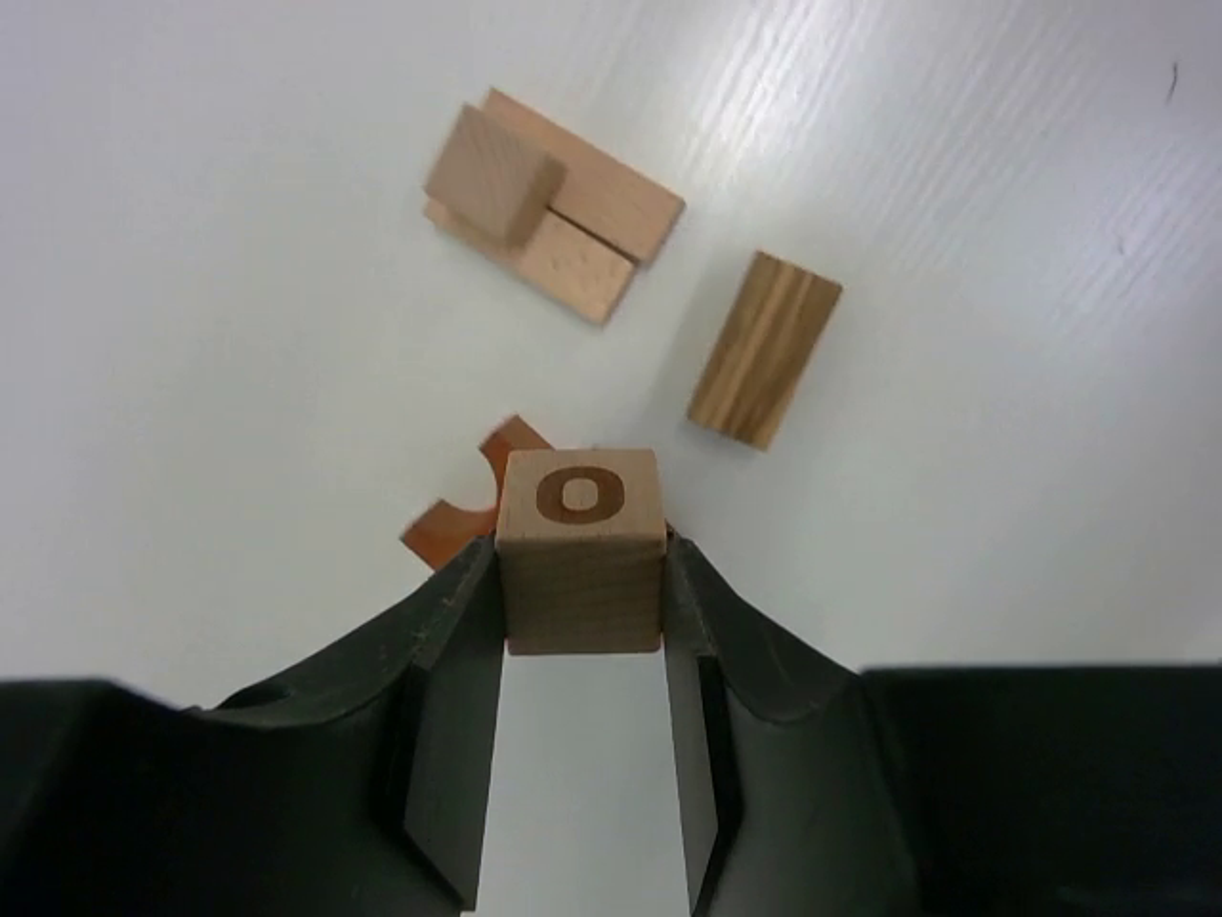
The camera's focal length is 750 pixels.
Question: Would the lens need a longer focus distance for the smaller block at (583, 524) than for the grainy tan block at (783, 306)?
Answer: no

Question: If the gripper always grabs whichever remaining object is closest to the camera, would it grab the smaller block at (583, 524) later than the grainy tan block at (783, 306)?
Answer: no

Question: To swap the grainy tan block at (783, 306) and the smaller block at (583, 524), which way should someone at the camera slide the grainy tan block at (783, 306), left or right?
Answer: left

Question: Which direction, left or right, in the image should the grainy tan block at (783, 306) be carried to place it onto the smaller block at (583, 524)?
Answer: left

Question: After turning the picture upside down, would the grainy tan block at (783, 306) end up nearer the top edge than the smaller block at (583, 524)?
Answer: no

